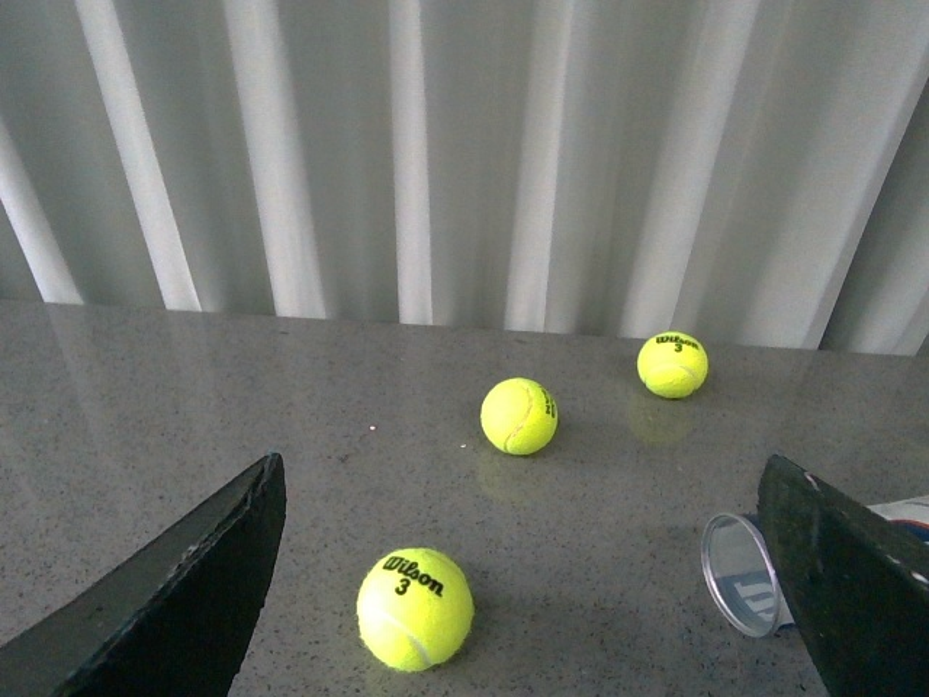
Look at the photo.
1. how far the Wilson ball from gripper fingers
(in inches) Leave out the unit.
9.9
